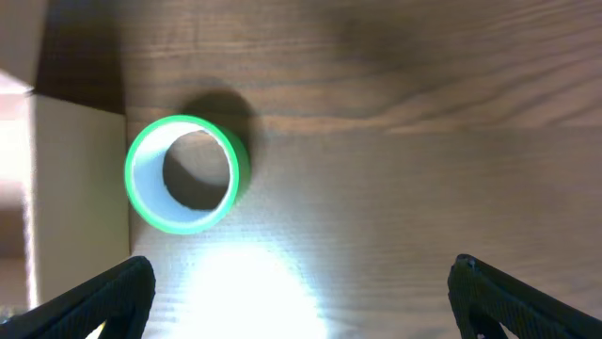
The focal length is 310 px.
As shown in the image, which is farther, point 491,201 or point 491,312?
point 491,201

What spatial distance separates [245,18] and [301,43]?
0.055 metres

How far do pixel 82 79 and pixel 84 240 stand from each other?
15.0 cm

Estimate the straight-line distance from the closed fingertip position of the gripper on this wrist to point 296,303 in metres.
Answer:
0.208

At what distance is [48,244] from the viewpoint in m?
0.193

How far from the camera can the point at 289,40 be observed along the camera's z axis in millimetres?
270

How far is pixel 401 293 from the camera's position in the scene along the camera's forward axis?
0.915ft

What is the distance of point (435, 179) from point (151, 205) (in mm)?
242

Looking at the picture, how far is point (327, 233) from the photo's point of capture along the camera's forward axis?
27.8 centimetres

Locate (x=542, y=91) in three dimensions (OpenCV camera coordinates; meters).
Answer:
(0.216, -0.067, 0.267)

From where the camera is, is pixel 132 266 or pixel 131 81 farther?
pixel 131 81

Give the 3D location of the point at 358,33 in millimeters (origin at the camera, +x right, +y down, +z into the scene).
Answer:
(53, -119, 268)

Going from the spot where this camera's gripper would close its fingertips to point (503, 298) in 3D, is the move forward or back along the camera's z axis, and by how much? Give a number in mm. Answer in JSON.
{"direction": "back", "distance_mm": 24}

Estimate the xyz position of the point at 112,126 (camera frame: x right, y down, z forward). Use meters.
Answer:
(-0.158, -0.035, 0.258)

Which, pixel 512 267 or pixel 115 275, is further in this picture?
pixel 512 267

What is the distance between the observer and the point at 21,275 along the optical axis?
0.286 metres

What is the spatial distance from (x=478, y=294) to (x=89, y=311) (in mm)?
95

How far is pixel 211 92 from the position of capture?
0.274 m

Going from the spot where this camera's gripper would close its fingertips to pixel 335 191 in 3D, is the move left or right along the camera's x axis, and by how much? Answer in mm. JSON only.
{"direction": "right", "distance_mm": 34}

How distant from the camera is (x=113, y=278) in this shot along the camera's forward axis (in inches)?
3.03

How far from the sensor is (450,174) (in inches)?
10.72

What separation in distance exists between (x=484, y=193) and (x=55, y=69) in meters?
0.405

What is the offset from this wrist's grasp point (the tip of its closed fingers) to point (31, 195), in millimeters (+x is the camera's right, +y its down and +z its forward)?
(-160, -19, 87)

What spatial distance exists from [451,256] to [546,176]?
11.0cm

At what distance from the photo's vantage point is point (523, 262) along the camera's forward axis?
0.274 metres
